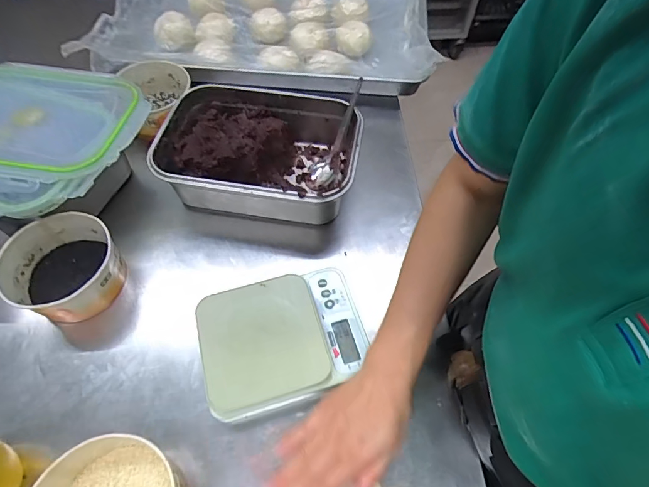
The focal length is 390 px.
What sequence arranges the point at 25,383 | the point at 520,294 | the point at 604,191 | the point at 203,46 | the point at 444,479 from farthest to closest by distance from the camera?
the point at 203,46
the point at 25,383
the point at 444,479
the point at 520,294
the point at 604,191

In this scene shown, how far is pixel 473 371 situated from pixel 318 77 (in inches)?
22.17

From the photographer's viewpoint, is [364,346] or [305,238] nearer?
[364,346]

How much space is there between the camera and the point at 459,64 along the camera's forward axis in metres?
2.263

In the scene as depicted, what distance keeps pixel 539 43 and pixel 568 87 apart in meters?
0.047

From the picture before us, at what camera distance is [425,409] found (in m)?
0.448

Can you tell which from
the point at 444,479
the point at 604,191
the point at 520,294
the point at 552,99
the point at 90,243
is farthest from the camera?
the point at 90,243

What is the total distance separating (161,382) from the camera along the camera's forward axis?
0.481 meters

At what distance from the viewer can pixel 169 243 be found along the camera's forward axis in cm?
57.8

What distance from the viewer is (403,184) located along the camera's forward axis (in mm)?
622

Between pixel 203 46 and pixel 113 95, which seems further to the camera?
pixel 203 46

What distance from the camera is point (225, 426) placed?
44.2 centimetres

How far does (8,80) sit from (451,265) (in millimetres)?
720

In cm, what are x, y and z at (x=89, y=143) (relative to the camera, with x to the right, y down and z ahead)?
(-32.4, -13.8, 54.2)

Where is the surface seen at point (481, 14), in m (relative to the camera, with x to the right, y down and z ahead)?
(0.829, -1.211, 2.080)

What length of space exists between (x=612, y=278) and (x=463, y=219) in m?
0.202

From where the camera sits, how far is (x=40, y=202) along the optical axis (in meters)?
0.487

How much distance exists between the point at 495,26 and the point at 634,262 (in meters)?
2.548

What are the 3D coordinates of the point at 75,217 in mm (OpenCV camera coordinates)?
(-334, -35, 527)

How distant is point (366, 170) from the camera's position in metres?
0.618

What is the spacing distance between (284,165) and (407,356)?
375mm

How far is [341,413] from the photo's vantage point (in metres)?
0.382

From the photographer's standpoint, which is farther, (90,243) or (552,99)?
(90,243)
